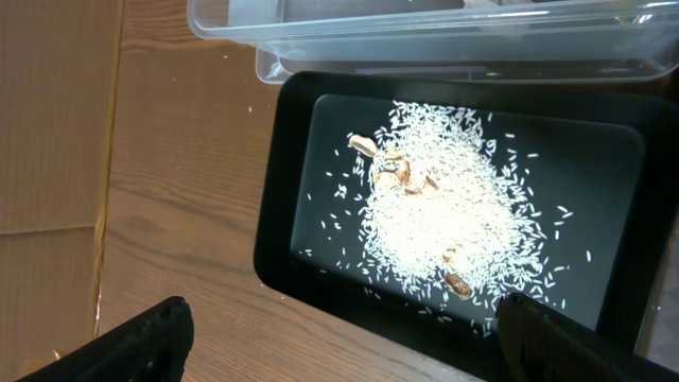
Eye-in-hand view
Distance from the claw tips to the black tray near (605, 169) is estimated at 21.6 centimeters.
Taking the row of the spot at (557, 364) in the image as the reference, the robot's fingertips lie above it.
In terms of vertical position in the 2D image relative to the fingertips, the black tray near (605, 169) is further up.
